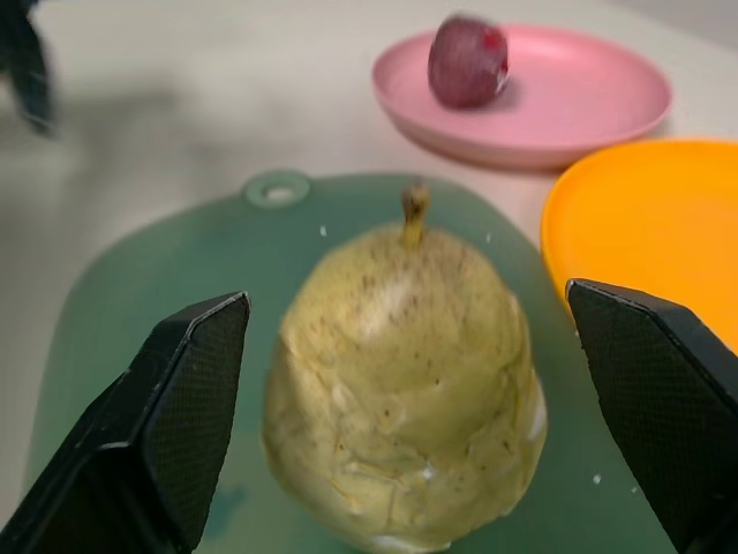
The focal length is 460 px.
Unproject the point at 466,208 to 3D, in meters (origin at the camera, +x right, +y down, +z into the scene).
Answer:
(0.054, -0.035, 0.238)

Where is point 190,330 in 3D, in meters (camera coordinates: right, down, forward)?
(-0.027, 0.009, 0.072)

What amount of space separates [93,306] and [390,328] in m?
0.163

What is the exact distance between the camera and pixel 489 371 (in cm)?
8.9

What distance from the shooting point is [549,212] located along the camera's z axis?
0.701 ft

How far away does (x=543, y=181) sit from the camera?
10.07 inches

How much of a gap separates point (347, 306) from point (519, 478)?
56mm

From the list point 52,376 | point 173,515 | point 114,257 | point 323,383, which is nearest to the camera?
point 173,515

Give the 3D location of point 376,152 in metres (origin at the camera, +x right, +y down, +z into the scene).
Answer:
(0.008, -0.075, 0.278)

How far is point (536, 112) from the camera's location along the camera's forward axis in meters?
0.304

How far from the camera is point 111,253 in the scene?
218 millimetres

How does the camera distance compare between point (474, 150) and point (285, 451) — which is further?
point (474, 150)

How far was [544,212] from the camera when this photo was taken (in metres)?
0.213

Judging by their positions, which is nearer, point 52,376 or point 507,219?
point 52,376

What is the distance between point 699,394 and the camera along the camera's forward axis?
0.061 m

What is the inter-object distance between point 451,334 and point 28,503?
0.067m

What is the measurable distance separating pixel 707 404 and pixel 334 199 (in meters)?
0.201

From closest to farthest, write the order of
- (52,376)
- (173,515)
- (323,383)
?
(173,515), (323,383), (52,376)

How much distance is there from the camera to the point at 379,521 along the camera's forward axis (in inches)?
3.53

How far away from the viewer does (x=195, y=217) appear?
0.234 m

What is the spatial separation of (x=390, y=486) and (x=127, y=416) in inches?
2.08

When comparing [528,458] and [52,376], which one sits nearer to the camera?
[528,458]

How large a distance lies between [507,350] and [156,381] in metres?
0.066
